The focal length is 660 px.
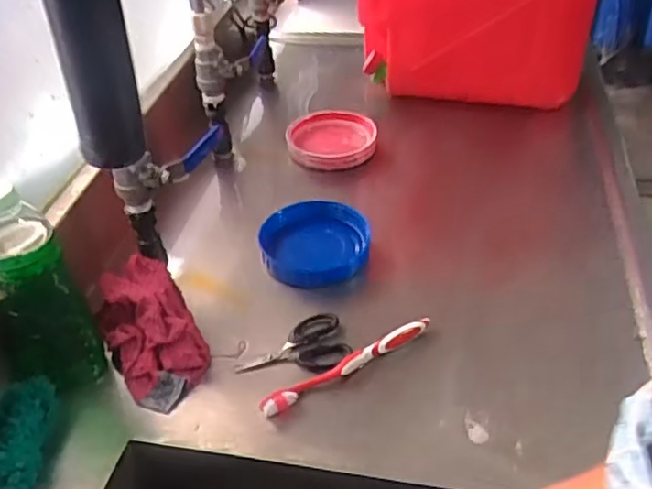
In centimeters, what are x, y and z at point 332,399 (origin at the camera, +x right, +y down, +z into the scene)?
(0.6, 13.8, 58.6)

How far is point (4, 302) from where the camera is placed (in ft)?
1.776

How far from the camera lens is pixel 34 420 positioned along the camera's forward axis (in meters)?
0.543

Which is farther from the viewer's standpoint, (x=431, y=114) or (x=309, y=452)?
(x=431, y=114)

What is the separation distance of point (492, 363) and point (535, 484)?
0.433 ft

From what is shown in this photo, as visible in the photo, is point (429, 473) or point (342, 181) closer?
point (429, 473)

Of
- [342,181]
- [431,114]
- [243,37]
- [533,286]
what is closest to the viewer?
[533,286]

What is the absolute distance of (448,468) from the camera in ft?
1.742

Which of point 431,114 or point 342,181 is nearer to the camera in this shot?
point 342,181

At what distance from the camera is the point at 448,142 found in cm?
89.7

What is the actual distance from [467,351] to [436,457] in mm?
126

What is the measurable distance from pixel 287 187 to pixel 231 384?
0.348 metres

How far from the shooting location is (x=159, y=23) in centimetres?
103.8

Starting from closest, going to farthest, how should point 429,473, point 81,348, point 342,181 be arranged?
point 429,473 < point 81,348 < point 342,181

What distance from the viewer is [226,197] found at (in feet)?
2.994

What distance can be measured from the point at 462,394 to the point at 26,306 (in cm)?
38.6

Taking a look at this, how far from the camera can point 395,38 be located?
92.4cm

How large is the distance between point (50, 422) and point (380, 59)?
0.701 metres

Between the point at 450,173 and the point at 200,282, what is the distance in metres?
0.352

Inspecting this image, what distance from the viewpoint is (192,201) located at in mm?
924

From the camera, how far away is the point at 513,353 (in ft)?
2.081

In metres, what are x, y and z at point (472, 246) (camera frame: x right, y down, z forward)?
(0.164, 0.003, 0.743)

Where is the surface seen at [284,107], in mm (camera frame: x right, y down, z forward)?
(-68, -224, 1075)
